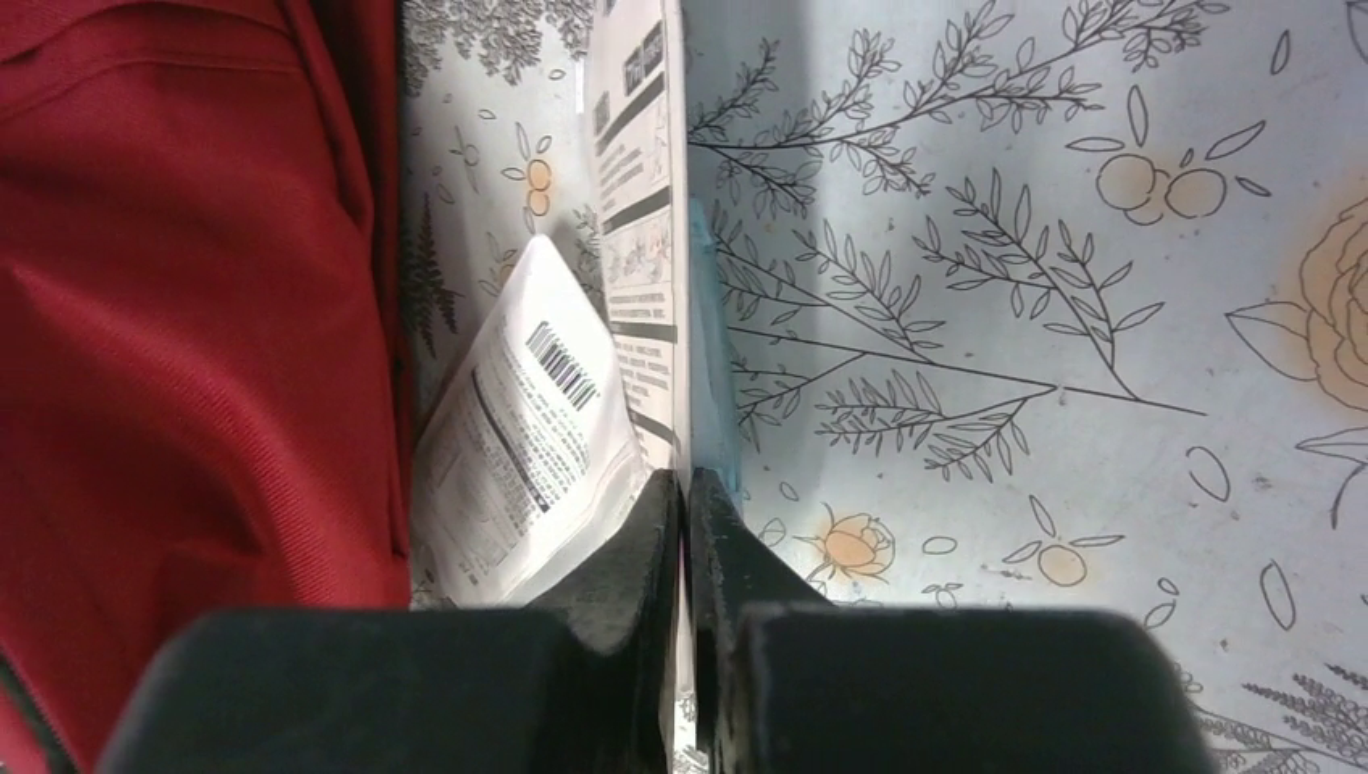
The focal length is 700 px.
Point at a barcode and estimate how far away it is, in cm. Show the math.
Location: (562, 370)
Opposite edges: (534, 331), (587, 400)
Apparent span = sqrt((587 - 534)^2 + (400 - 331)^2) = 87 px
Real span ≈ 2.6 cm
Depth = focal length * real span / apparent span = 700 * 2.6 / 87 = 20.9 cm
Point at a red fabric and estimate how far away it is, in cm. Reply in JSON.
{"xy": [202, 439], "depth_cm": 15.6}
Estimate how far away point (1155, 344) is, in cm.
12.4
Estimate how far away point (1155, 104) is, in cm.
11.5
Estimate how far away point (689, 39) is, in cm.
16.3
